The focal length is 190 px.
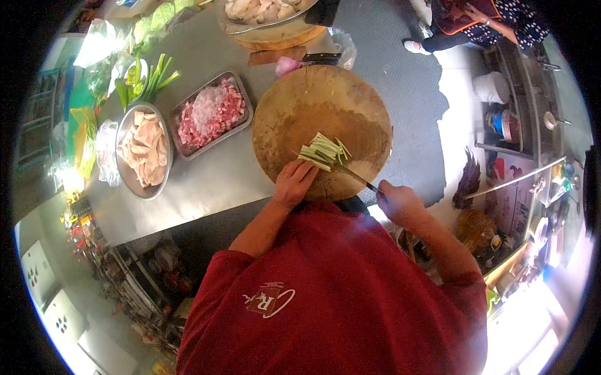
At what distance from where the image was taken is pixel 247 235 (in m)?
0.41

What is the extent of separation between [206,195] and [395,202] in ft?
2.01

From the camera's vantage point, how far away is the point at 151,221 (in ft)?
2.20

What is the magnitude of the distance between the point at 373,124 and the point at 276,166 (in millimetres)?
279

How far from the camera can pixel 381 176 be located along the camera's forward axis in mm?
1290

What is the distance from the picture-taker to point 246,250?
1.251 ft

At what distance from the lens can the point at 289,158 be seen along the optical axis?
1.635ft

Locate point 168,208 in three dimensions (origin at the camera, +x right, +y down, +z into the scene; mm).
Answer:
(-568, 61, 642)

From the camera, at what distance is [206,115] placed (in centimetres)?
46.7

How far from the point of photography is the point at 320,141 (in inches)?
18.71

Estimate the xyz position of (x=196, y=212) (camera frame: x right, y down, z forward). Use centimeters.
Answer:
(-42.0, 7.2, 64.9)

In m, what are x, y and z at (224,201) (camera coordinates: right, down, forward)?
(-0.294, 0.029, 0.648)

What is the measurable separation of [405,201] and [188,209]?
28.52 inches

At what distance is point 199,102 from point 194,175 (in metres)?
0.28

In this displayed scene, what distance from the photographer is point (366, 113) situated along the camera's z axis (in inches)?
17.48

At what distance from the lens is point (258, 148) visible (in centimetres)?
48.8

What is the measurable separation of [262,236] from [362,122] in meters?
0.37

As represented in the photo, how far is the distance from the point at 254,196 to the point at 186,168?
28.3 centimetres
